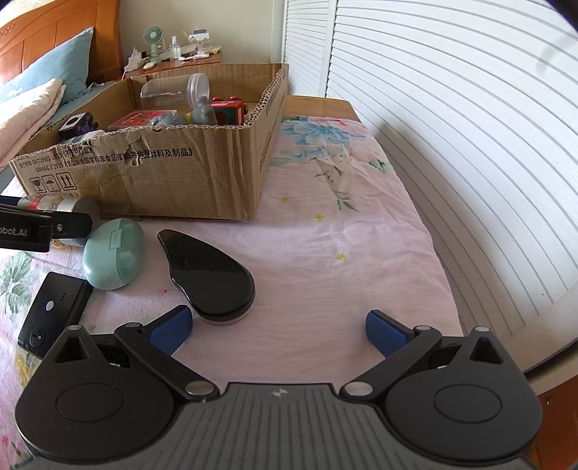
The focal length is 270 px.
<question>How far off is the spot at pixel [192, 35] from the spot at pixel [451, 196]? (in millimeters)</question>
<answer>1229 mm</answer>
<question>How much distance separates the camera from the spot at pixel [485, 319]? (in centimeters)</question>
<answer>27.1 cm</answer>
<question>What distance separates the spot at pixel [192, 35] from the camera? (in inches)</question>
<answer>34.8 in</answer>
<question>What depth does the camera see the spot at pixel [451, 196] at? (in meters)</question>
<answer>0.323 m</answer>
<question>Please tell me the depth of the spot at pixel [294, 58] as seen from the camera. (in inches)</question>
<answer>40.0 in</answer>
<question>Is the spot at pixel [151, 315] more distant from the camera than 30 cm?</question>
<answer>no</answer>
